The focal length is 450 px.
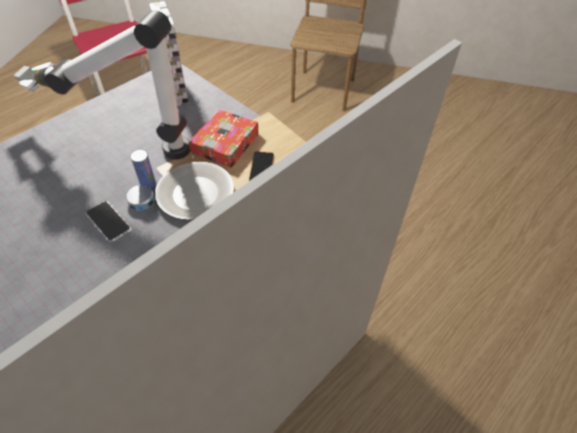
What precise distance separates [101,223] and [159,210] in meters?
0.176

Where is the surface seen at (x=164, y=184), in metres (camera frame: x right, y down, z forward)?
(-0.409, -0.106, 1.502)

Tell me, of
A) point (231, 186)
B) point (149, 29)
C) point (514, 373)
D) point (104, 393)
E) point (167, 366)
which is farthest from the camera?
point (514, 373)

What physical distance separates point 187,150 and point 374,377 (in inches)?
51.06

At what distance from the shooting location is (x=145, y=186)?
4.833 ft

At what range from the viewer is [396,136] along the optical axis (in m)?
1.051

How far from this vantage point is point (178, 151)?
5.183 feet

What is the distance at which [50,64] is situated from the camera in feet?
4.977

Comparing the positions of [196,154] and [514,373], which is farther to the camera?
[514,373]

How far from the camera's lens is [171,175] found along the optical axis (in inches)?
60.15

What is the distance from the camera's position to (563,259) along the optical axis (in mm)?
2479

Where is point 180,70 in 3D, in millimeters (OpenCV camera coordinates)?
(-399, -540, 1686)

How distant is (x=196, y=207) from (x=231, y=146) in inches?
9.99

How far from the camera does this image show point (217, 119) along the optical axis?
5.432 feet

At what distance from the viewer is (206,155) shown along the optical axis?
159.3 centimetres

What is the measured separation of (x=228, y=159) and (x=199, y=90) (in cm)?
47.2

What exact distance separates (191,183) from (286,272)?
0.639m

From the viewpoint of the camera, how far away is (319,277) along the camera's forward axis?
1215 millimetres

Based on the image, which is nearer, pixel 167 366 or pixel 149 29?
pixel 167 366

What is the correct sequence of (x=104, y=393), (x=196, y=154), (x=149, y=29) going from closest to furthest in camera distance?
(x=104, y=393) → (x=149, y=29) → (x=196, y=154)

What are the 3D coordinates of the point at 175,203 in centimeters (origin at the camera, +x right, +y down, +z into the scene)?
(-36.5, -4.2, 146.7)

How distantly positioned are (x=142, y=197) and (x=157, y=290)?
81.7cm
